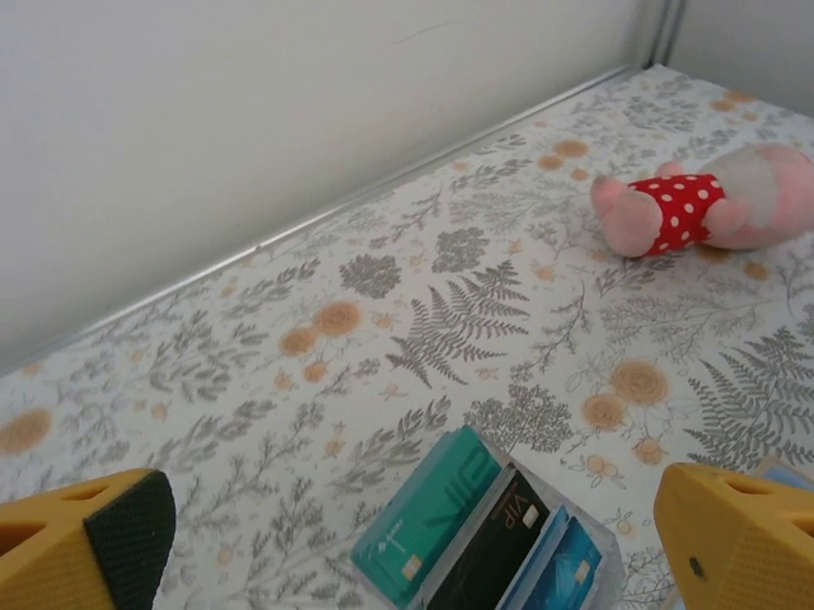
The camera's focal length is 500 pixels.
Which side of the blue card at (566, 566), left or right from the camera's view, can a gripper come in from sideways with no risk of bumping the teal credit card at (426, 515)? right
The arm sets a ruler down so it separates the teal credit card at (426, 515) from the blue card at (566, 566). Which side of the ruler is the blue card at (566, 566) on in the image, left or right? right
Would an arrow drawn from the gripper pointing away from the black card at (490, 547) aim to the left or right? left
